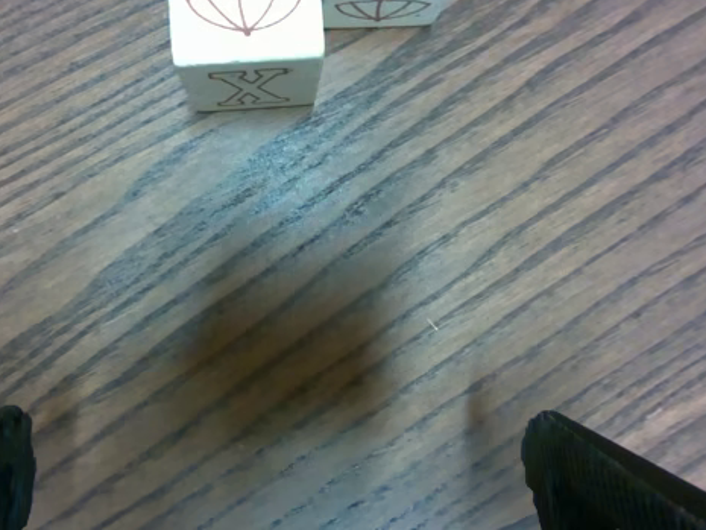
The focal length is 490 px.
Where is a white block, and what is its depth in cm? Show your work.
Location: (246, 44)
Edge pixels: (170, 47), (324, 47)
Apparent size = 324 - 170 = 154 px
Physical size: about 2.9 cm
Distance = focal length * physical size / apparent size = 490 * 2.9 / 154 = 9.2 cm
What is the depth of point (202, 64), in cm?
9.4
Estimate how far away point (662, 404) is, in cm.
12.4
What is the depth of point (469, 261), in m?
0.124
